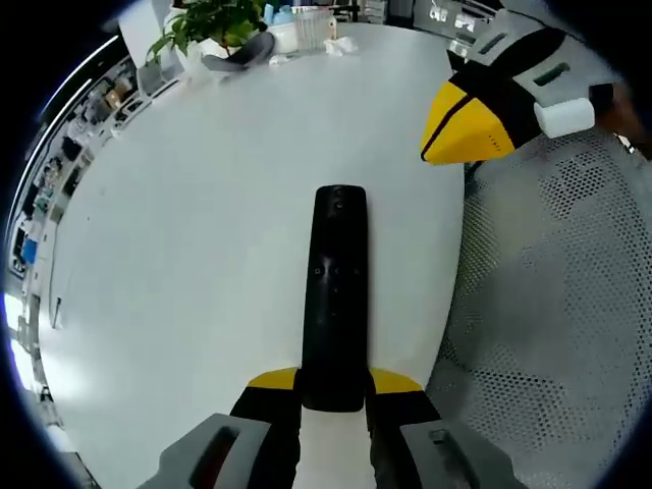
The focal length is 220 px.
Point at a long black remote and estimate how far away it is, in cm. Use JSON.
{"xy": [333, 374], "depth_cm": 10.2}
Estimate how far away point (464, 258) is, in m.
0.153
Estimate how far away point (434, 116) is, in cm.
8.6
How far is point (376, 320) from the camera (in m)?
0.133
